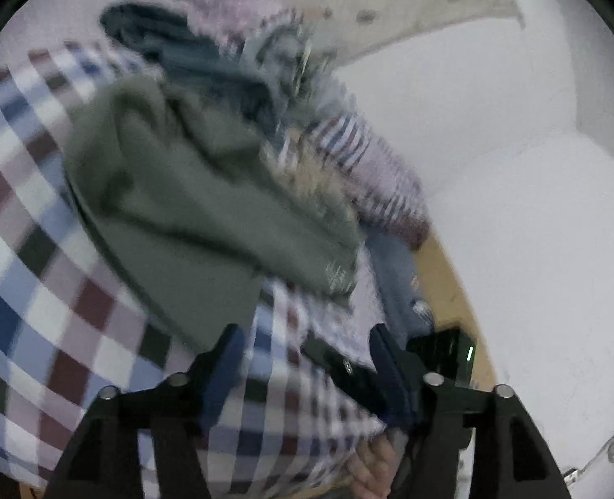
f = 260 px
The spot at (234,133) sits 31.1 centimeters from the camera.
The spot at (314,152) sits 90.0 centimeters from the camera.
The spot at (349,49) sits 98.9 centimeters from the camera.
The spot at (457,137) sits 133.5 centimeters from the camera.
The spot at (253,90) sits 43.4 centimeters from the camera.
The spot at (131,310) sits 13.9 centimeters from the camera.
